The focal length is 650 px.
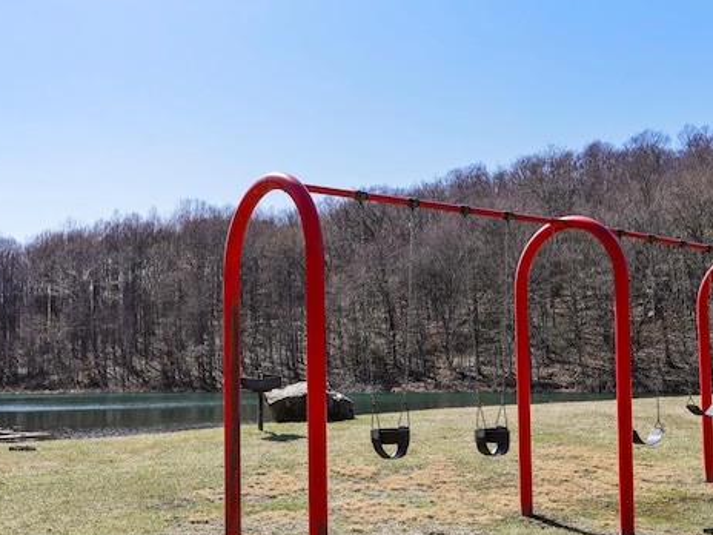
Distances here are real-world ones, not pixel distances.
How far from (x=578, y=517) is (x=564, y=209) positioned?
184 feet

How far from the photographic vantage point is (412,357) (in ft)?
173

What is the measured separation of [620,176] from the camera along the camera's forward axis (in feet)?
225

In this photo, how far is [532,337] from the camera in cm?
4719

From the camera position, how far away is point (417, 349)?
172ft

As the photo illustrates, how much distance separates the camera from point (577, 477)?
9776 millimetres

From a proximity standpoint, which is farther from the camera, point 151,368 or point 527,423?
point 151,368

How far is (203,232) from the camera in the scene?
7558cm

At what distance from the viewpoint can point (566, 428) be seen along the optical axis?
14.4m

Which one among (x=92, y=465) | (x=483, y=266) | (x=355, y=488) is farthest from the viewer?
(x=483, y=266)

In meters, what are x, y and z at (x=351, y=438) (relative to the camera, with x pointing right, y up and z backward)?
(-0.12, -3.62, -13.61)

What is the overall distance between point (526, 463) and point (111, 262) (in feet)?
248

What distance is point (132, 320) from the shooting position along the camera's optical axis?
7039 centimetres

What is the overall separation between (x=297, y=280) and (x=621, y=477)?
56.3 m

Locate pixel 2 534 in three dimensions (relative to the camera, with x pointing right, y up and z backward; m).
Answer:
(-3.69, -2.78, -6.61)

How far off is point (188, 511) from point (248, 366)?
52941 mm

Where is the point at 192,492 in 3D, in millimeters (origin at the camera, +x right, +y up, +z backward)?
(-2266, -3117, -8856)

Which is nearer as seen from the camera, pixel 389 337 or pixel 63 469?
pixel 63 469

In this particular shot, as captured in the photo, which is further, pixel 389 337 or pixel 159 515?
pixel 389 337

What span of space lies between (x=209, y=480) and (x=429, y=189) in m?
61.8

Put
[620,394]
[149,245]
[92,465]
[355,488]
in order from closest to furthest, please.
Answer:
[620,394], [355,488], [92,465], [149,245]

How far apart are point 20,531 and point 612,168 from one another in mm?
72859

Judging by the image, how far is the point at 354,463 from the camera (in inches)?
433
